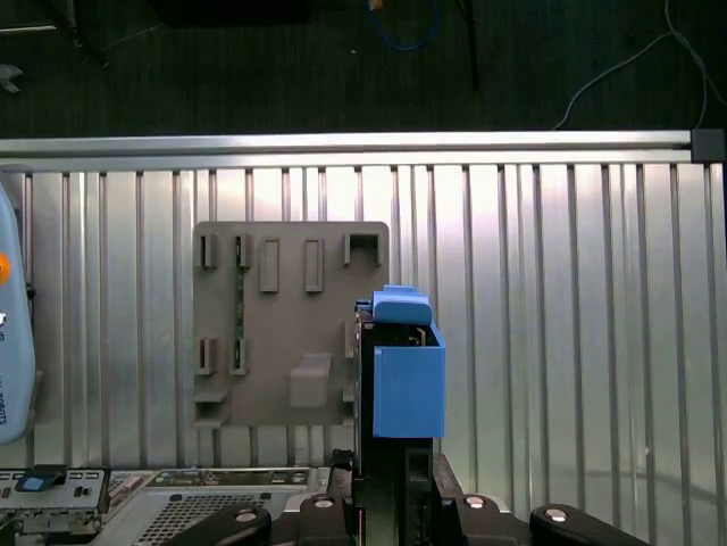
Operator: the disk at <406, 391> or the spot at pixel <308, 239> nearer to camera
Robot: the disk at <406, 391>
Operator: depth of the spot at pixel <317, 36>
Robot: approximately 132 cm
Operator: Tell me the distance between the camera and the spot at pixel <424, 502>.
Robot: approximately 12 cm
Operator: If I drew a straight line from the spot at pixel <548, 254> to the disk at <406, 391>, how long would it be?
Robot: approximately 43 cm
